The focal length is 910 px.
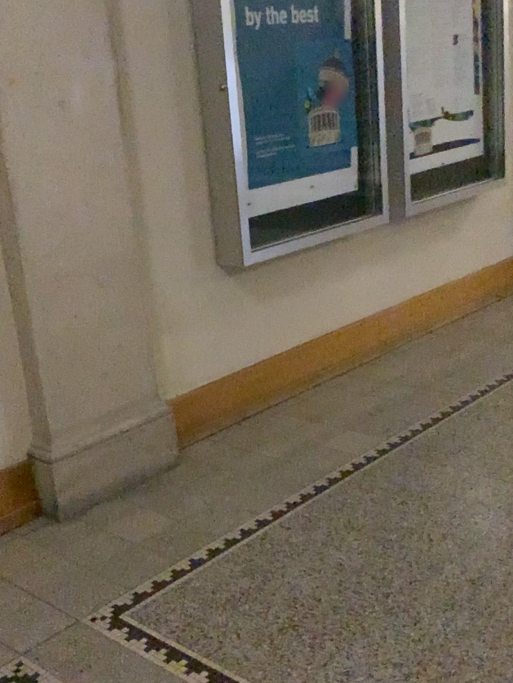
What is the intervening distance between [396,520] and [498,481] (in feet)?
1.52

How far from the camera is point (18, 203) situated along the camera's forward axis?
3.04 m

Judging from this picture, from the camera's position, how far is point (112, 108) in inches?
129

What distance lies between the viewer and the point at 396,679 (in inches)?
90.3

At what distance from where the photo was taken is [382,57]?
4445mm

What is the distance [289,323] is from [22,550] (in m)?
1.80

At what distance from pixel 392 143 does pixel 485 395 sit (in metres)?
1.38

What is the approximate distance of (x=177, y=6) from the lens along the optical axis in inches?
142

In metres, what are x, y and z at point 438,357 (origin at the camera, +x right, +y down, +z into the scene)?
(0.94, 0.08, 4.75)

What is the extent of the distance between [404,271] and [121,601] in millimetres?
2805

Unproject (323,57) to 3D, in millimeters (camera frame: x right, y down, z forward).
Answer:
(304, -1299, 4164)

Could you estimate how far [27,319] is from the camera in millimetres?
3153

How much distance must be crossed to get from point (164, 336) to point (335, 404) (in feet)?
2.96

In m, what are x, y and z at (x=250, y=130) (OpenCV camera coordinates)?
(-0.03, -0.91, 3.93)

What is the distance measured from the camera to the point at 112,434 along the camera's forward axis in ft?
11.4

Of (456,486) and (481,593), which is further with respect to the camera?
(456,486)

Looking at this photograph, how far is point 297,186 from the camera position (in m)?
4.17

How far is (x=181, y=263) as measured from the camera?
382cm

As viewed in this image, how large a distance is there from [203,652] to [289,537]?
0.67 m
